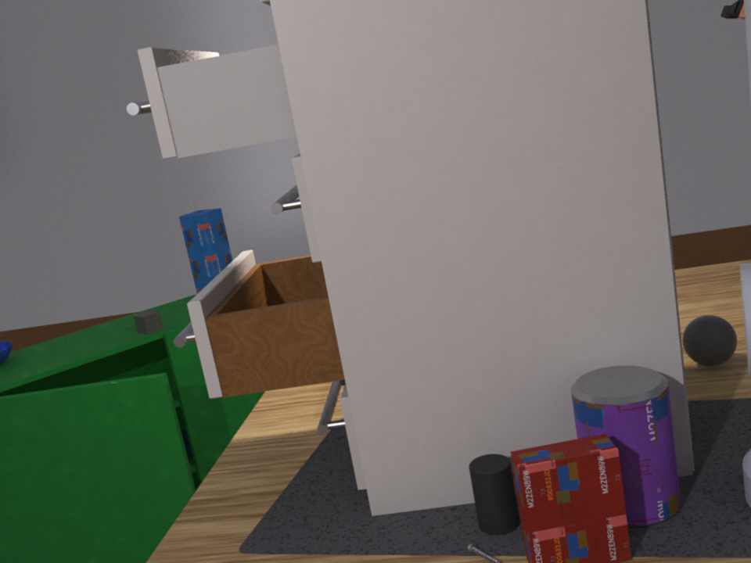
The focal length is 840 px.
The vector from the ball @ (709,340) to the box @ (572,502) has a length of thirty-nine centimetres.
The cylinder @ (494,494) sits sixty-seven centimetres from the camera.
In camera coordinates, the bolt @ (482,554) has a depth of sixty-five centimetres.
